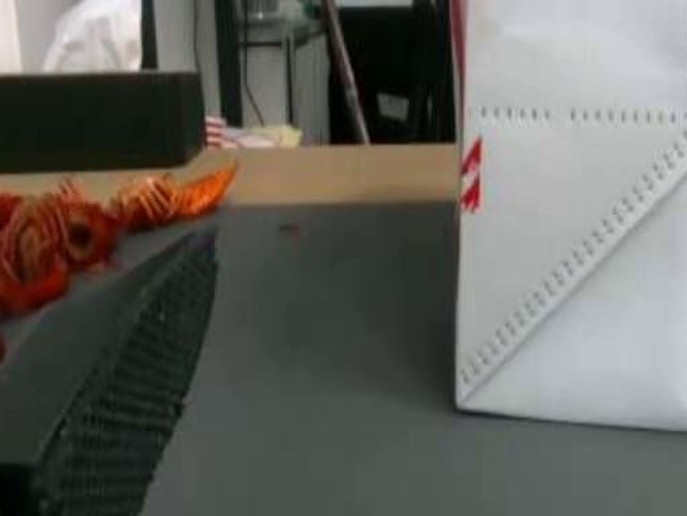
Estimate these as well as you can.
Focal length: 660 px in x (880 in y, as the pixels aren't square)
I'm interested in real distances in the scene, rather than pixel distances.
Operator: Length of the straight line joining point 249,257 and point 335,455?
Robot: ~225 mm.
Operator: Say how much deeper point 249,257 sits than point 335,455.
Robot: ~208 mm.
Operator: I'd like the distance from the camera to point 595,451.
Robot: ~250 mm.
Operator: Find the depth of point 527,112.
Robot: ~243 mm.
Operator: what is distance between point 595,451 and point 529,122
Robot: ~99 mm.
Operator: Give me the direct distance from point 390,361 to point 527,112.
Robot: ~123 mm.
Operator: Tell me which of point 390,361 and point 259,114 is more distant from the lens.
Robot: Point 259,114.
